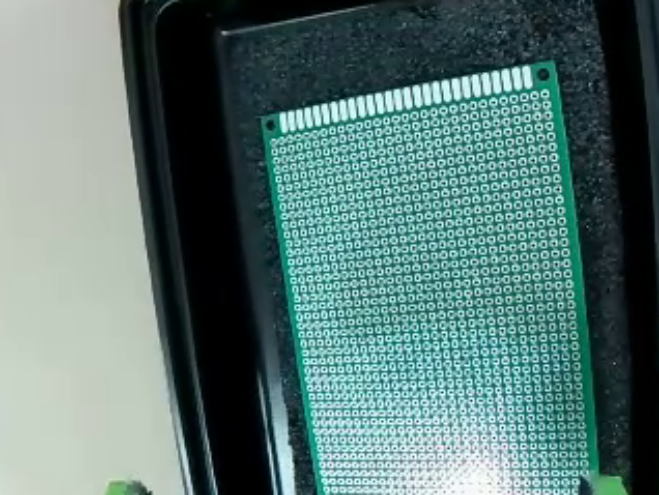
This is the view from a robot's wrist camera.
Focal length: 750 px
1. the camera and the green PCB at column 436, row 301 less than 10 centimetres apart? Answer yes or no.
no
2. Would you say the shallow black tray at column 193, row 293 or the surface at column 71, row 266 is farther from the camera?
surface at column 71, row 266
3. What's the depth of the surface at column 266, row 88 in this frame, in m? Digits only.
0.202
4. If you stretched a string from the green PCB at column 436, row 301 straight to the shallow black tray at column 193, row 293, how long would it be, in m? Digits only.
0.065
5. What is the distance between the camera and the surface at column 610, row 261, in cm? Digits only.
17.1
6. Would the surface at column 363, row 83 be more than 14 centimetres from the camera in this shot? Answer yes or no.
yes
